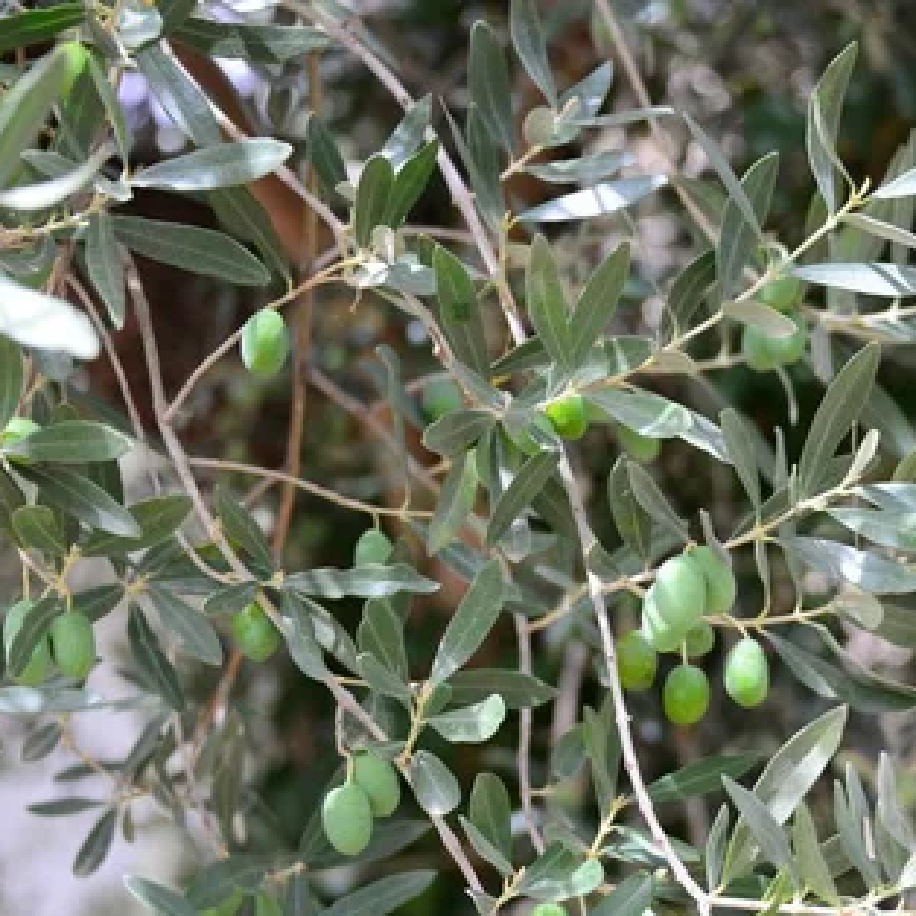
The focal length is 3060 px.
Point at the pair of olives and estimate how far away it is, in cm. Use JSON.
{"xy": [360, 803], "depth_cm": 94.8}
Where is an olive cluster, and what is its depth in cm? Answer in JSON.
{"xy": [689, 637], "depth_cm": 98.8}
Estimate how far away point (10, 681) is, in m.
0.991
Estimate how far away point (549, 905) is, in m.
0.963
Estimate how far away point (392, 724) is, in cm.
97.1
